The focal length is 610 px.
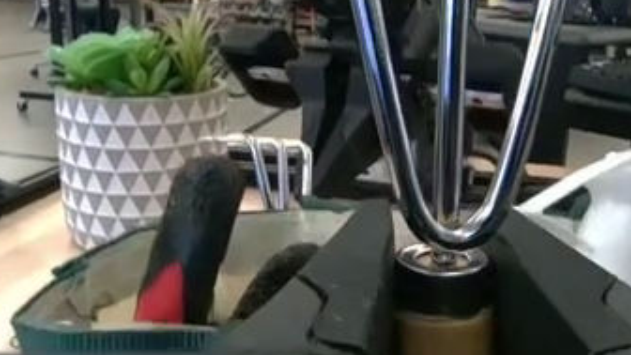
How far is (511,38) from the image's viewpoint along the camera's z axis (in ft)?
2.867

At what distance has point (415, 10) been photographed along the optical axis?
334mm

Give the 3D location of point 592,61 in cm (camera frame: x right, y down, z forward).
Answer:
(40.3, -16.8, 83.4)

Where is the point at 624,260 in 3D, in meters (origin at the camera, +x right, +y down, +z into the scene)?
(0.087, 0.023, 0.165)

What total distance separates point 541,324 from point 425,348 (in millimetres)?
23

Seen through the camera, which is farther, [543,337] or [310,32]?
[310,32]

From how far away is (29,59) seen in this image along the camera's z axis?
216.71 inches

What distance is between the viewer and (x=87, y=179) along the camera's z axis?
46.8cm

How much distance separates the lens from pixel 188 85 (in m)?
0.484

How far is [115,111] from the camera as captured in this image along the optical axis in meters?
0.446

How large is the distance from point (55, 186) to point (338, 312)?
60.0 centimetres

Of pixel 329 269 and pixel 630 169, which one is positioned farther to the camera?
pixel 630 169

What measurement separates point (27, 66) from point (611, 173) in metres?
5.837

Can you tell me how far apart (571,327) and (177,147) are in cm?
42.4

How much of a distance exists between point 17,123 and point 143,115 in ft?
12.971

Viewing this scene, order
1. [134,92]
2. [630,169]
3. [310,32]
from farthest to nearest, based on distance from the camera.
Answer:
[134,92] → [310,32] → [630,169]

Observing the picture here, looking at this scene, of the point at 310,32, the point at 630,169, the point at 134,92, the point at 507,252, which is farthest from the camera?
the point at 134,92

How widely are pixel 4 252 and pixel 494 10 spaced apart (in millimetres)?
957

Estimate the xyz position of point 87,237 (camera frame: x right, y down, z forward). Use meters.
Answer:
(-0.171, 0.044, 0.489)

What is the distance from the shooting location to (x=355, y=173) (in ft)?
1.090

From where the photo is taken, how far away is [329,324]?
0.066 meters

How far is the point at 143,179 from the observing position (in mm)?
463
